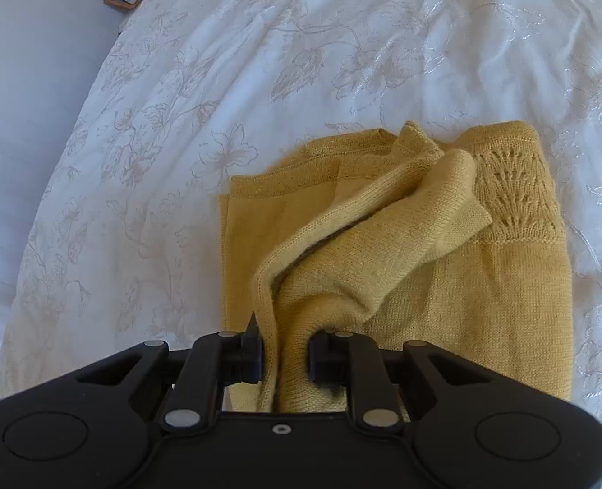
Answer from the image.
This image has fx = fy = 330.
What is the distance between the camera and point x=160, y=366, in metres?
0.080 metres
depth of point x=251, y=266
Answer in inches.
8.7 inches
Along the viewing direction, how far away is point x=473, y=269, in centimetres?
13.5 centimetres
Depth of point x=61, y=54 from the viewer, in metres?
0.962 metres
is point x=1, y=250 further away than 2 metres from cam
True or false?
false
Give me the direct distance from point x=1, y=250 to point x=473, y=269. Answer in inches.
52.7 inches
